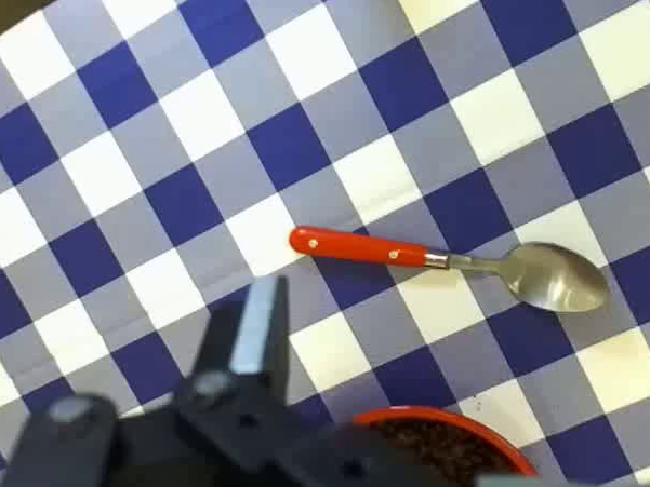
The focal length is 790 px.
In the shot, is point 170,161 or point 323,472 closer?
point 323,472

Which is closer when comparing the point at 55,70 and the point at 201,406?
the point at 201,406

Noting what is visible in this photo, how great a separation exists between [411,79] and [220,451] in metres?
0.39

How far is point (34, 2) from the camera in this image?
50.03 inches

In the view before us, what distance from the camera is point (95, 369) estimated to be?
1.839 ft

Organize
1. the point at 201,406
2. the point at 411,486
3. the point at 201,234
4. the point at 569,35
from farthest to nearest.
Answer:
the point at 201,234, the point at 569,35, the point at 201,406, the point at 411,486

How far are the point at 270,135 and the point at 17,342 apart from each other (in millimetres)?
240

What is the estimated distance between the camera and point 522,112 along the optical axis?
457mm

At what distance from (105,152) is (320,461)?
0.46m

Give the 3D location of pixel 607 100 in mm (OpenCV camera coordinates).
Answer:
(161, -82, 446)

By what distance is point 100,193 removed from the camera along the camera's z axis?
1.725 feet

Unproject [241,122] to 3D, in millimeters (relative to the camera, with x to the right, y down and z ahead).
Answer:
(-52, -76, 494)

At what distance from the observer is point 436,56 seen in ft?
1.51

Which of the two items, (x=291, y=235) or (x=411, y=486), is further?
(x=291, y=235)

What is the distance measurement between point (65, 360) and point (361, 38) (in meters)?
0.30

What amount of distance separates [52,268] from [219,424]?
0.47m

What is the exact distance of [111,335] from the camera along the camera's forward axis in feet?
1.81

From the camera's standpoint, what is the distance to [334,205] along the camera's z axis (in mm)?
495

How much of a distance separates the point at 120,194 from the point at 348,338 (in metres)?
0.18

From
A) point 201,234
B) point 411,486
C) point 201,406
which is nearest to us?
point 411,486

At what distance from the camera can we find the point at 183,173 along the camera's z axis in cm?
51.0

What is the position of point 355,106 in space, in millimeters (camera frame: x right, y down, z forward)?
(18, -83, 477)

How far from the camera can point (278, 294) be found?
0.15 metres
